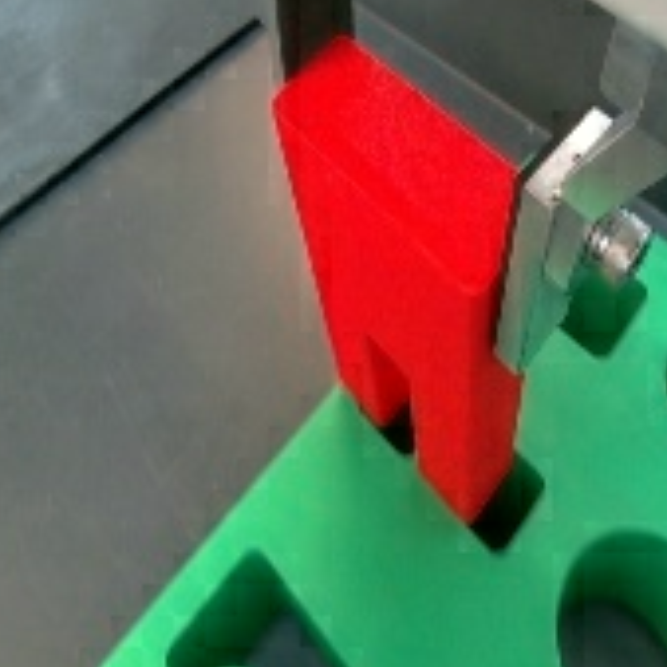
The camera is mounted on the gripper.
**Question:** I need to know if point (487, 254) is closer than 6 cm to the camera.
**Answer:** no

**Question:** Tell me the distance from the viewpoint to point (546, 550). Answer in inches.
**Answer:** It's 7.5 in away.

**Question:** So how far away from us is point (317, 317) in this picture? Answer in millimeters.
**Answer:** Depth: 307 mm.

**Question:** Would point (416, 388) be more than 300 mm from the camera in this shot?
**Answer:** no

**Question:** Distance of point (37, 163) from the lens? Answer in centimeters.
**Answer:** It's roughly 37.0 cm from the lens.

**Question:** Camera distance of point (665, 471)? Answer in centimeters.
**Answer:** 19.5 cm from the camera.

